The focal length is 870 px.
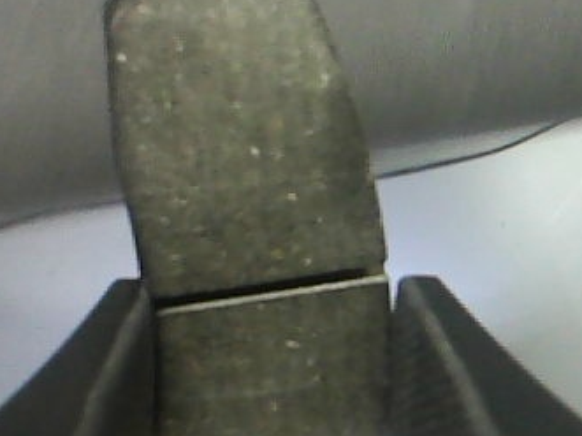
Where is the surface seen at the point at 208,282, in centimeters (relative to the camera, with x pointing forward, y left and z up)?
(12.0, 1.1, -0.9)

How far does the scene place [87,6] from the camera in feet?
1.007

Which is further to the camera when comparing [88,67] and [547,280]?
[547,280]

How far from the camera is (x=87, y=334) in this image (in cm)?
10.4

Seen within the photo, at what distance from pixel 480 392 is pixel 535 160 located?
1060mm

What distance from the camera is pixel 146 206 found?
0.119 m

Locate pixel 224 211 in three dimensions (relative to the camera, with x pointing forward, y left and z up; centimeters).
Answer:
(11.8, 0.9, 0.1)

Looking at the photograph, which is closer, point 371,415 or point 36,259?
point 371,415

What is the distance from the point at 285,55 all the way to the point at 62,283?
0.952 meters

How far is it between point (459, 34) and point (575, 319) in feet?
2.588

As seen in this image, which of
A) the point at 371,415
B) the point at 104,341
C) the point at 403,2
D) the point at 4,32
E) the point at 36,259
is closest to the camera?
the point at 104,341

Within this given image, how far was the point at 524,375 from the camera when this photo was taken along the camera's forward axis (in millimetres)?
94

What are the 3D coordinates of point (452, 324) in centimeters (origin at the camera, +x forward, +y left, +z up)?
(10.6, -1.9, -1.3)

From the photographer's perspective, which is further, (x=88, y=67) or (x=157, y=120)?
(x=88, y=67)

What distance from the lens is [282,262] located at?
4.73 inches

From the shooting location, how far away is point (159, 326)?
0.390ft

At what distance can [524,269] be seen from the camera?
1.057 metres

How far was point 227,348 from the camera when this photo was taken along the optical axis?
121 millimetres

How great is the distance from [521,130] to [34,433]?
29.8cm

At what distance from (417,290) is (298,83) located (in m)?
0.031

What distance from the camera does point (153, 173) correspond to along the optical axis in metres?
0.118

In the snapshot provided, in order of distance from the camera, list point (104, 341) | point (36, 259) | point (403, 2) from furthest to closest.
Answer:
point (36, 259)
point (403, 2)
point (104, 341)
